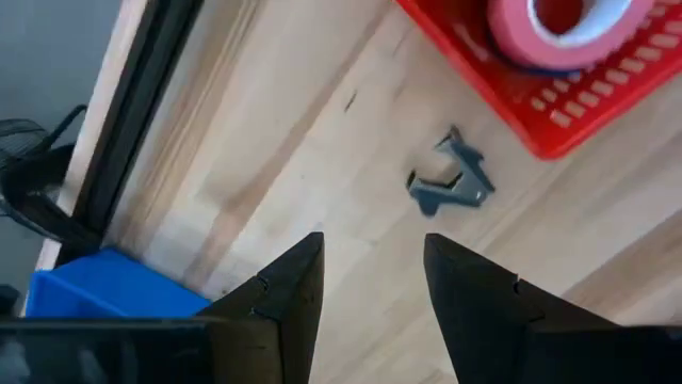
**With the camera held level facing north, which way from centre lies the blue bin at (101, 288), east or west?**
west

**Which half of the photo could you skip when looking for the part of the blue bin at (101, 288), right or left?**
right

